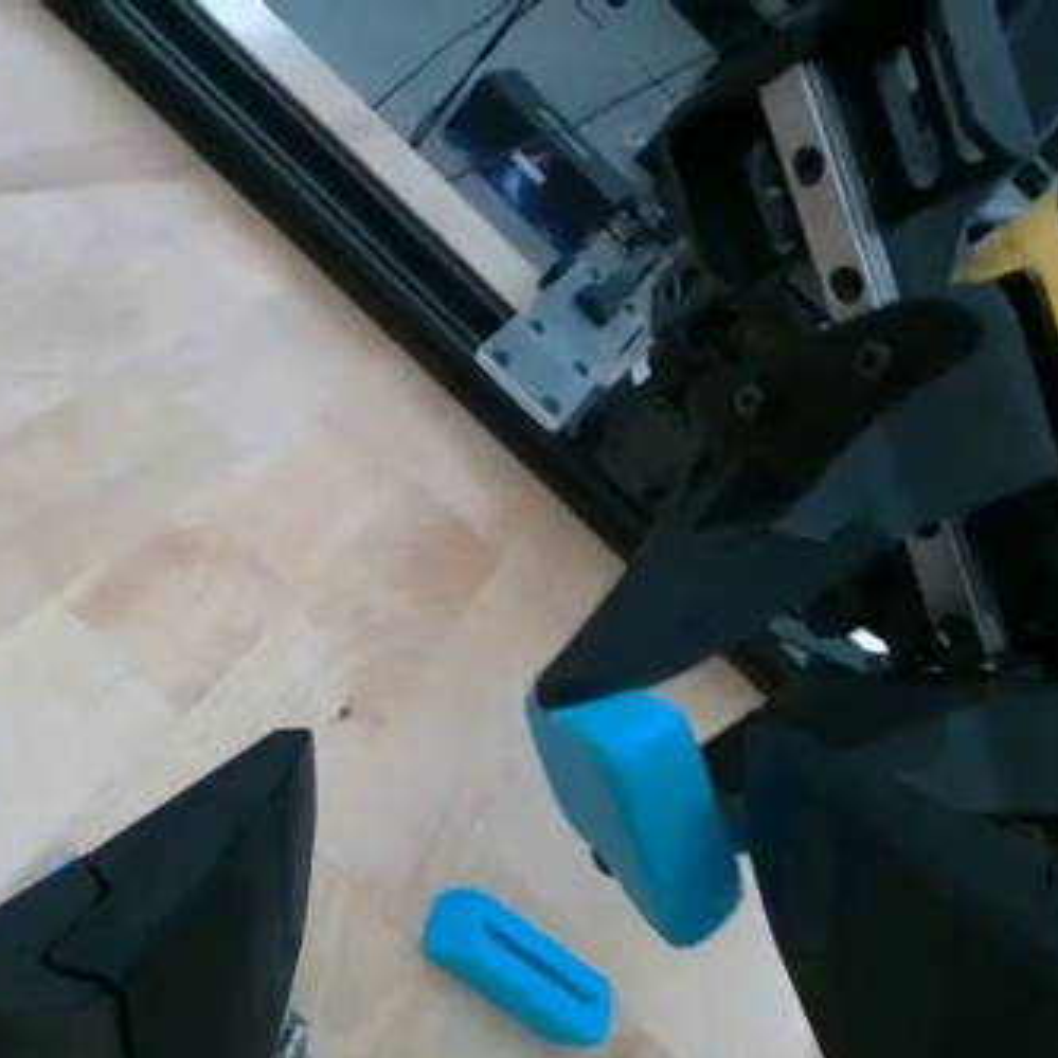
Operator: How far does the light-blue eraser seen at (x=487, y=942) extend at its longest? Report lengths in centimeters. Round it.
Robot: approx. 6cm
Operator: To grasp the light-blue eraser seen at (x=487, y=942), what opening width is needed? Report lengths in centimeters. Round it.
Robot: approx. 2cm
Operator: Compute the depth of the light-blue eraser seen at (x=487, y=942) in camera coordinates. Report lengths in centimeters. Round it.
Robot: approx. 28cm
